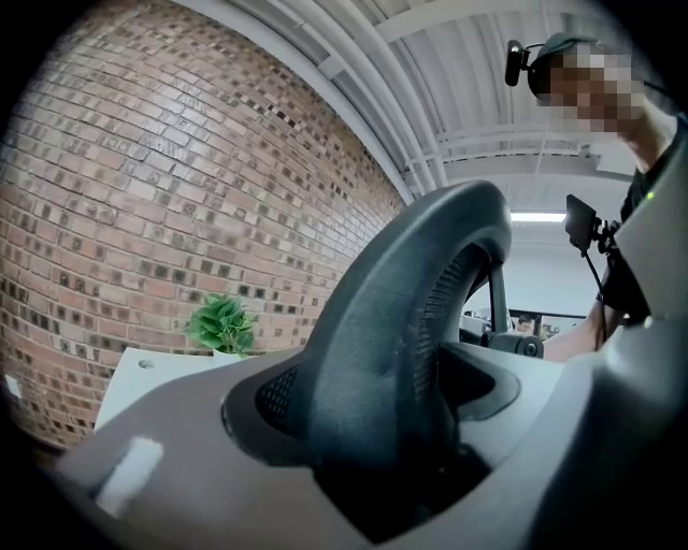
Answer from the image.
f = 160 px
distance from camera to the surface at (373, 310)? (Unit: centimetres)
6.9 centimetres

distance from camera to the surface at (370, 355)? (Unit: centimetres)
7.1 centimetres

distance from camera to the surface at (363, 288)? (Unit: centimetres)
6.7 centimetres

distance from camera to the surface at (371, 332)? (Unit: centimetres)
7.0 centimetres

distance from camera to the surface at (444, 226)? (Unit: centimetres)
7.3 centimetres

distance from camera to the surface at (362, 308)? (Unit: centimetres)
6.7 centimetres

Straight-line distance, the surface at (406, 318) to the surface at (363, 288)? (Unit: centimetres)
2.9 centimetres

